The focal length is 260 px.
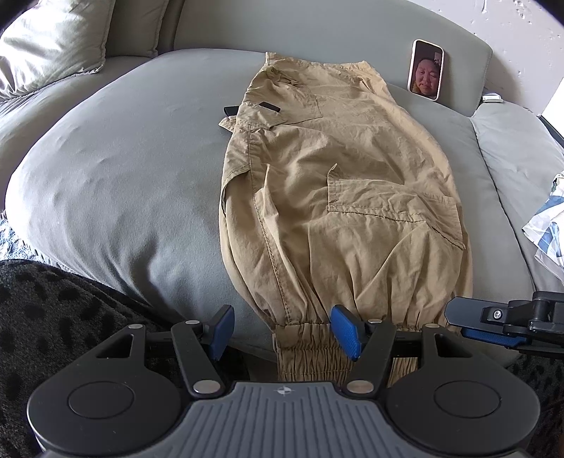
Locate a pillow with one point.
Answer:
(52, 45)

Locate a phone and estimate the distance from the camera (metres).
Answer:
(425, 70), 0.475 metres

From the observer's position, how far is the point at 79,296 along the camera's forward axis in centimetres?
13.4

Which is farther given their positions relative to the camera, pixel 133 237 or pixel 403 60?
pixel 403 60

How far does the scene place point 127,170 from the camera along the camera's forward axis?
256 mm

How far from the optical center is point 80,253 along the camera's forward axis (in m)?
0.22

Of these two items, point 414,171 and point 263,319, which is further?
point 414,171

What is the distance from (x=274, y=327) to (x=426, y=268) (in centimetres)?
12.5

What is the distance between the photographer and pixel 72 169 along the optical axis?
24.9 centimetres

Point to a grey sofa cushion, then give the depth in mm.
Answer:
(116, 183), 244 mm

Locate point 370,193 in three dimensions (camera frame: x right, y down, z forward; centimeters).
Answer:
(7.5, -4.7, 22.1)

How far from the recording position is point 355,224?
197 mm

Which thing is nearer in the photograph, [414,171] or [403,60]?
[414,171]

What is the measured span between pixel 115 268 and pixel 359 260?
8.83 inches

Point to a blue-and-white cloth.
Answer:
(550, 225)

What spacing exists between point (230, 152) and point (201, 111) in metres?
0.16

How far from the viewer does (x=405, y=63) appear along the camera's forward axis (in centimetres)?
49.1

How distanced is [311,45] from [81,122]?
553 mm

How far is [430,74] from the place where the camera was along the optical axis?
1.567 ft

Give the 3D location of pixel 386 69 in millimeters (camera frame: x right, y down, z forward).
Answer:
(251, -443, 515)

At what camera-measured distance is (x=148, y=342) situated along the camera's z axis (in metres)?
0.08
